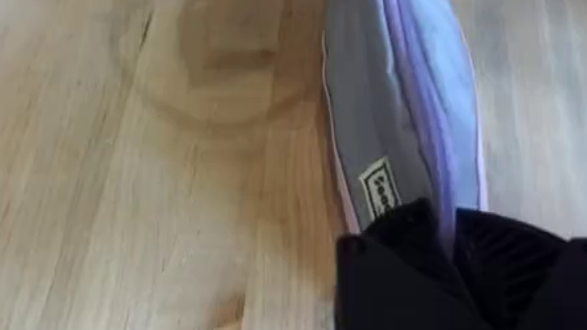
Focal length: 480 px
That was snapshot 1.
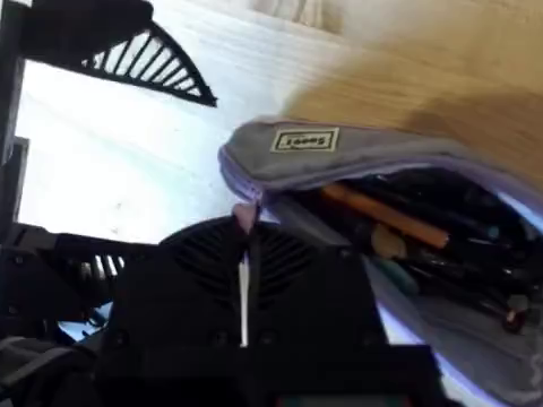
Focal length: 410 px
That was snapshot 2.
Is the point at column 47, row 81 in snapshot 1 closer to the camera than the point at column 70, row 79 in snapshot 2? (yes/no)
Yes
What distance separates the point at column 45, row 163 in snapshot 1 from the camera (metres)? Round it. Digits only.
0.30
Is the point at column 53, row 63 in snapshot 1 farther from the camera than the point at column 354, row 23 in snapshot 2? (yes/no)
Yes
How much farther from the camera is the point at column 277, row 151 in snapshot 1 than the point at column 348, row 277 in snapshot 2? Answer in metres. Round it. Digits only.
0.16
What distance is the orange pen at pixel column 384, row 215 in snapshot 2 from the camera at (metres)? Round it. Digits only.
0.25
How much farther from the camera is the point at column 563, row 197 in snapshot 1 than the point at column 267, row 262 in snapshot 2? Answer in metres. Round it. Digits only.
0.14
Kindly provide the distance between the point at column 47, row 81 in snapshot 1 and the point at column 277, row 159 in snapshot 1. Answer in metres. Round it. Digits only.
0.16
